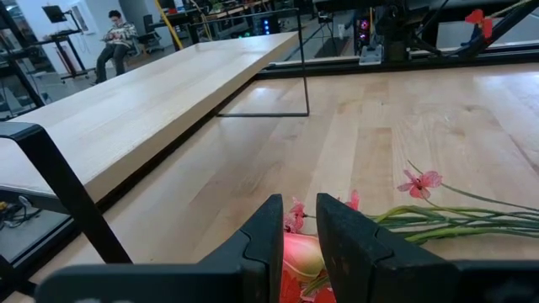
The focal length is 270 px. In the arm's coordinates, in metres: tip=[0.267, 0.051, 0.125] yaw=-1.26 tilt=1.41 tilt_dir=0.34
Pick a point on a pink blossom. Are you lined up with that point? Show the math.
Pink blossom: pixel (302, 252)
Spot straight below the gripper: below the picture
Offset right in the picture: about -0.001 m
Offset up in the picture: about 0.046 m
Picture right, in the arm's axes = (cos(yaw), sin(yaw)) = (cos(-1.26), sin(-1.26)) = (0.306, -0.952)
Picture up, in the arm's axes = (-sin(yaw), cos(yaw)) = (0.952, 0.306)
Move = offset right * picture right + offset up * picture up = -0.001 * (0.306, -0.952) + 0.046 * (0.952, 0.306) = (0.043, 0.015) m
New position = tip + move = (0.267, 0.051) + (0.043, 0.015) = (0.310, 0.066) m
Length of the move = sqrt(0.043^2 + 0.015^2) = 0.046 m
Lined up (within 0.02 m)? 0.046 >= 0.02, so no
